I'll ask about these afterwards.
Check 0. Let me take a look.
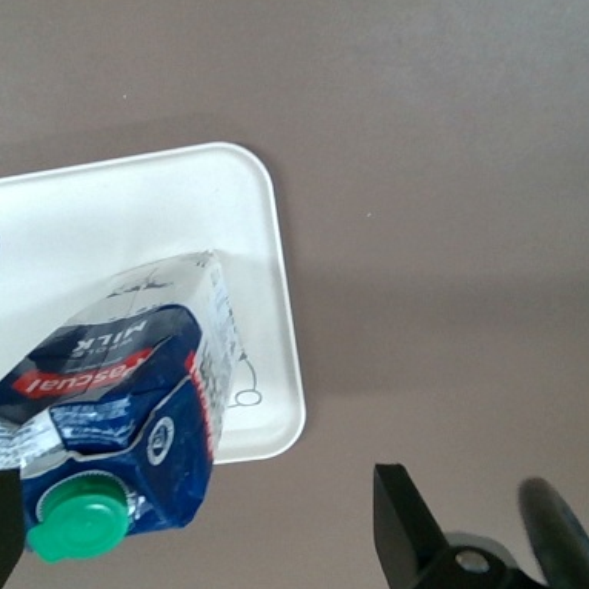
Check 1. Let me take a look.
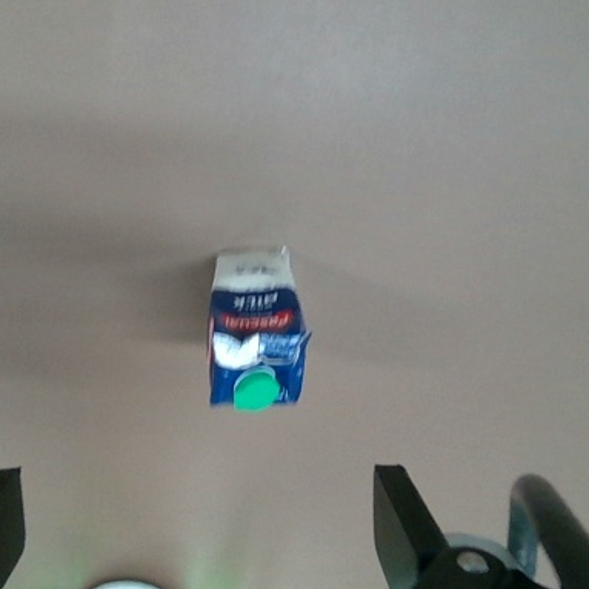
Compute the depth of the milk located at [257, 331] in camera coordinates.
442 mm
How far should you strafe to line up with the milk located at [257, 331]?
right: 28 mm
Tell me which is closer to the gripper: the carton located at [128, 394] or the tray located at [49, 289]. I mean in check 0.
the carton
